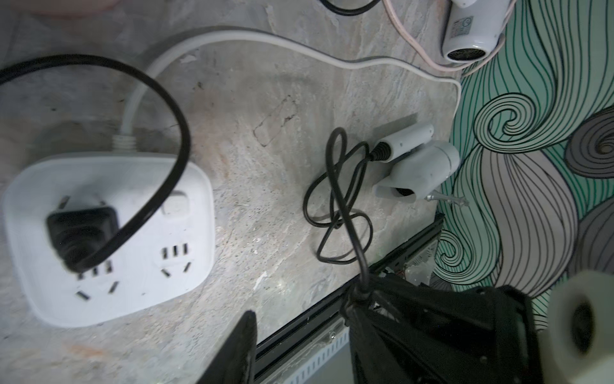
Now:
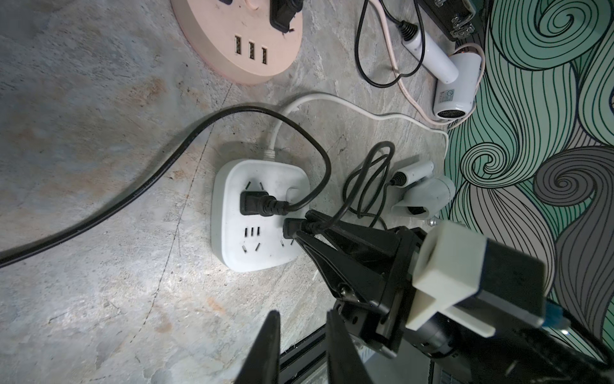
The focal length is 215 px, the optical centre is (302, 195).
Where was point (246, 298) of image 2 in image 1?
[143, 331]
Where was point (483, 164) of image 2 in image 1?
[503, 122]
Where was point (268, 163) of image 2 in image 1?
[109, 160]
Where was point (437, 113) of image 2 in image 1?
[448, 54]
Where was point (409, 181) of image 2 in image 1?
[395, 154]
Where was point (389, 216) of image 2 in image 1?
[370, 197]
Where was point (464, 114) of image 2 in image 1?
[485, 54]
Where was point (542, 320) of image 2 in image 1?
moved
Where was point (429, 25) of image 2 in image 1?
out of view
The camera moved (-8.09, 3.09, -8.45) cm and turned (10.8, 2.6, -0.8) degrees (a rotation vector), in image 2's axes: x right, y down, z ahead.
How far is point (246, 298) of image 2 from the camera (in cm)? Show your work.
Match in image 1: (143, 331)
Lens distortion: small, but non-square pixels can throw off triangulation
Estimated depth ≈ 23.5 cm
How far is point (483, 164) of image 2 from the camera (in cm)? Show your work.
Match in image 1: (503, 122)
Lens distortion: small
Corrected for the turn = (503, 122) rotated by (-10.8, -2.6, 0.8) degrees = (478, 169)
Disparity in x = 478 − 483 = -5 px, too small to triangulate
Estimated depth ≈ 59.5 cm
